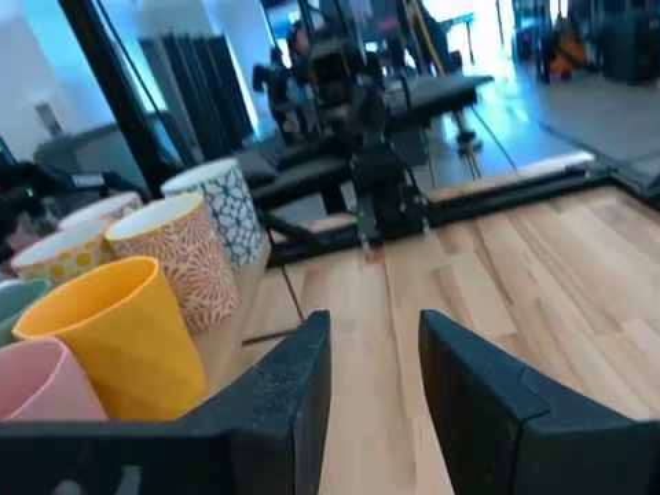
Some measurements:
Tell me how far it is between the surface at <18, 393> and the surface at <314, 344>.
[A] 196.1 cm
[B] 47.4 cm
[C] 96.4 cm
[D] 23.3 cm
D
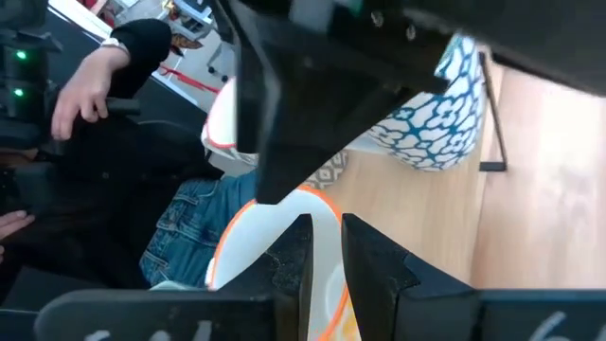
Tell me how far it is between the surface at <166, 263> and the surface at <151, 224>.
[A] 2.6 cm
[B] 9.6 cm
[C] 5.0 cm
B
